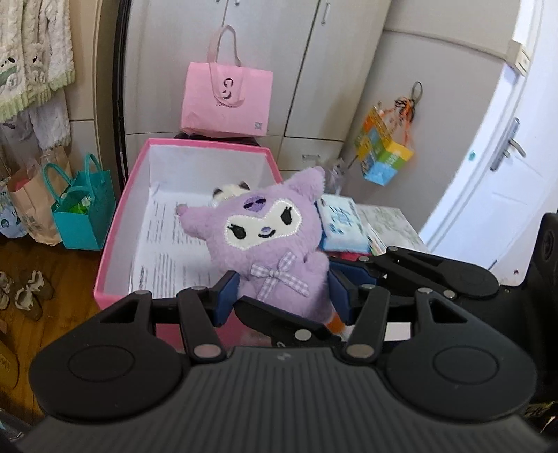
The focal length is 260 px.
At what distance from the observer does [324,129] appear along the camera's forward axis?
121.1 centimetres

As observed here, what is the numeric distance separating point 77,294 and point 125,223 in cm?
93.7

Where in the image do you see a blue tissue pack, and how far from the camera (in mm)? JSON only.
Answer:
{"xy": [342, 223], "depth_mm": 414}

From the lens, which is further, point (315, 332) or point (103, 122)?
point (103, 122)

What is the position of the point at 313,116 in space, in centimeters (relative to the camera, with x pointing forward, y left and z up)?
(114.2, -14.8, 45.6)

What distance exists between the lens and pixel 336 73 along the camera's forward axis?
3.335ft

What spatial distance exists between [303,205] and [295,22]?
982 millimetres

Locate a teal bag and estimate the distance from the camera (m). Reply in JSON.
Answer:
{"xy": [84, 216], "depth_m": 0.696}

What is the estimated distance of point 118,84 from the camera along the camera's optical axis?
1.894 feet

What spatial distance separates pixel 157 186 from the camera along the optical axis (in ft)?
1.359

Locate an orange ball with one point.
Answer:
[335,322]

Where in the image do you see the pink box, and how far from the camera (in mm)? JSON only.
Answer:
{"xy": [119, 223], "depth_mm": 237}

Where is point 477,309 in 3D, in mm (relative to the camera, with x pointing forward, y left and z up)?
(110, -111, -54)

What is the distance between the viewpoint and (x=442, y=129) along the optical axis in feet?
2.396

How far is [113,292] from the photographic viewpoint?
20.1 centimetres

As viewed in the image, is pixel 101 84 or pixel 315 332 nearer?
pixel 315 332

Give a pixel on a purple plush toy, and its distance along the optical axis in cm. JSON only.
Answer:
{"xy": [265, 240], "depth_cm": 14.9}

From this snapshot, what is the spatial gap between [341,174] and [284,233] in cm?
121.3

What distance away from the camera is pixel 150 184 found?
1.351 ft

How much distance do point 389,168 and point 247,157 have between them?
67.1 centimetres

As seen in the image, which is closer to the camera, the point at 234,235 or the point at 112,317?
the point at 112,317

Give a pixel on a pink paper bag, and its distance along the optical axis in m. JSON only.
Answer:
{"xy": [227, 101], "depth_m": 0.846}

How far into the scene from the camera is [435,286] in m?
0.132
